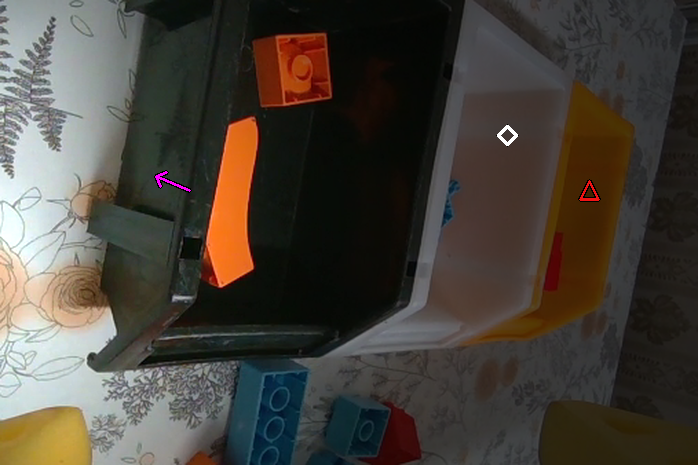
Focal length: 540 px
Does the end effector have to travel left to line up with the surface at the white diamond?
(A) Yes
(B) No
(B) No
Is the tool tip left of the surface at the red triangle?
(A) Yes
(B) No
(A) Yes
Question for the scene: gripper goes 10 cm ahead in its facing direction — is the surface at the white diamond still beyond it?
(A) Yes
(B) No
(A) Yes
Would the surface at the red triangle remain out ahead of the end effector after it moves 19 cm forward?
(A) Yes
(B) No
(A) Yes
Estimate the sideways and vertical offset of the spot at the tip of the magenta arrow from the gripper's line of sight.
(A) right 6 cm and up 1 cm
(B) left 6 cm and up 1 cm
(B) left 6 cm and up 1 cm
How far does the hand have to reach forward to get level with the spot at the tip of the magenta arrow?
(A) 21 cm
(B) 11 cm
(B) 11 cm
